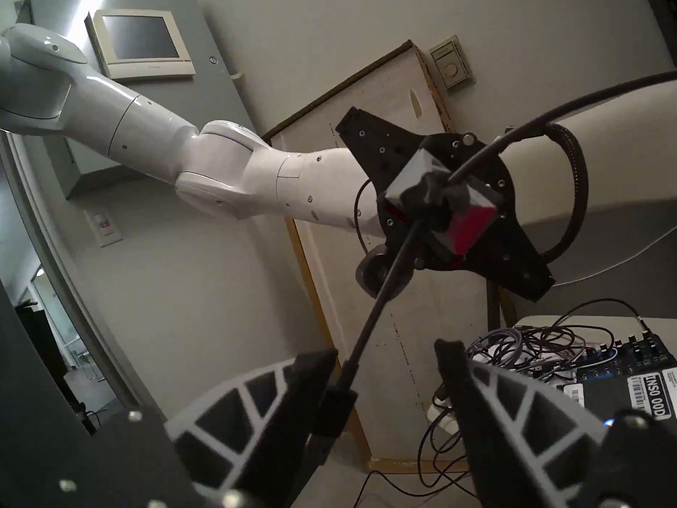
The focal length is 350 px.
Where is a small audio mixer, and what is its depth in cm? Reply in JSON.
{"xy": [635, 357], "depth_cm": 51.4}
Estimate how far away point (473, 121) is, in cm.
100.5
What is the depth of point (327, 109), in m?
1.090
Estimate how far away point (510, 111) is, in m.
0.955
